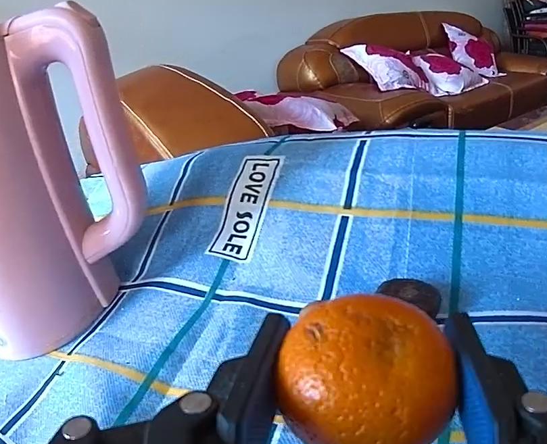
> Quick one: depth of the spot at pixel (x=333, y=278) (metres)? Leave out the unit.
0.261
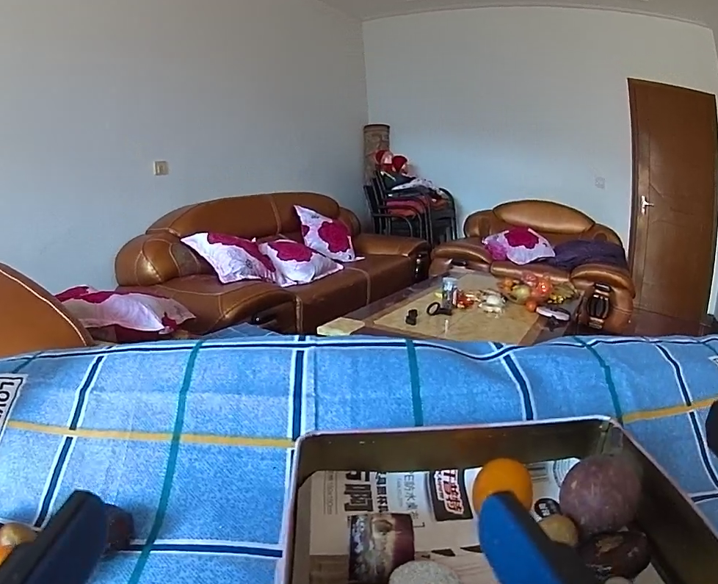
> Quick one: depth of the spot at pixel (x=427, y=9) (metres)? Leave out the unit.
3.857
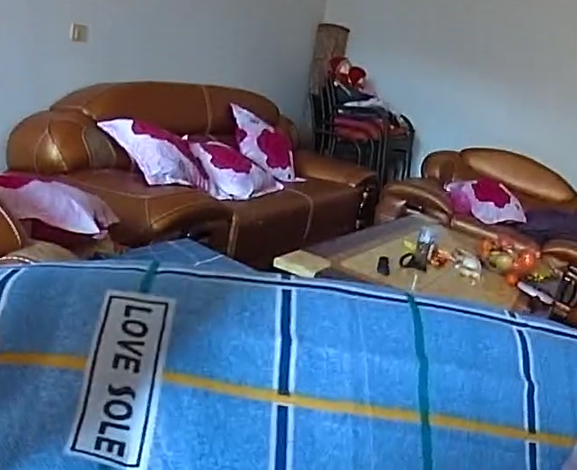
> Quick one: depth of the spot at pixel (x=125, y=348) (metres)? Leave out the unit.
0.247
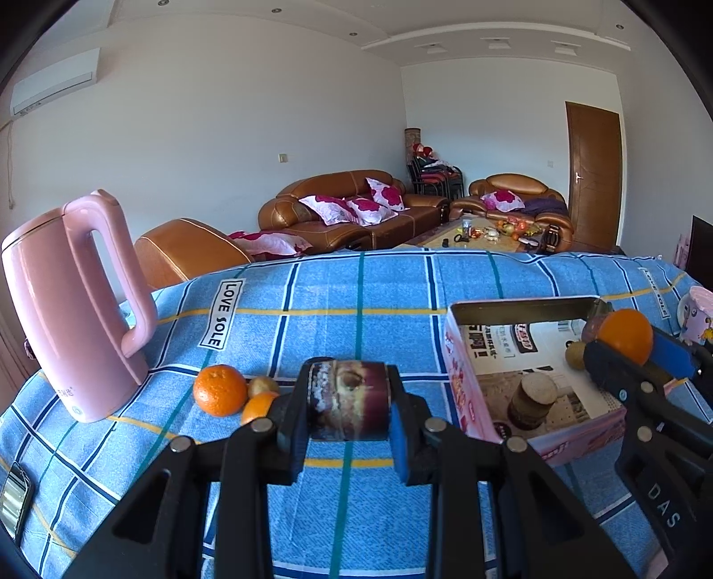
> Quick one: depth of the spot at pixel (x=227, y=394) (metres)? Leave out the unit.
0.185
